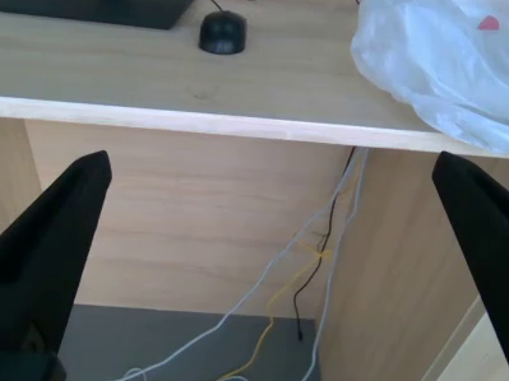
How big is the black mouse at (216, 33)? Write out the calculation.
Actual span ≈ 4.8 cm
Edge pixels: (200, 33), (245, 33)
Apparent span = 245 − 200 = 45 px
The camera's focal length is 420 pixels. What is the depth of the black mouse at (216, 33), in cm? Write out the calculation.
Depth = focal length × actual span ÷ apparent span = 420 × 4.8 ÷ 45 = 44.8 cm
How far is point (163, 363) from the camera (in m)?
1.101
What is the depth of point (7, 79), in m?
0.374
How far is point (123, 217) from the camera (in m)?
1.020
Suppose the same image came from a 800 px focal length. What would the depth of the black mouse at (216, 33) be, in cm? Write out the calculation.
Depth = focal length × actual span ÷ apparent span = 800 × 4.8 ÷ 45 = 85.3 cm
